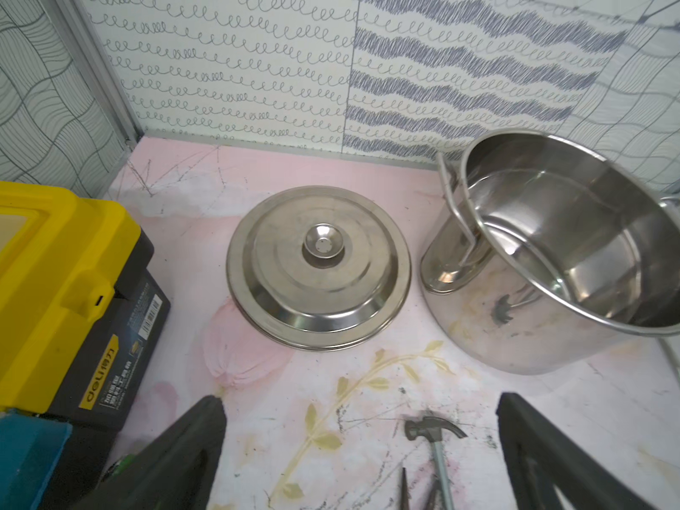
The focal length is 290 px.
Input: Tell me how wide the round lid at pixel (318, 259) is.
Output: approximately 261 mm
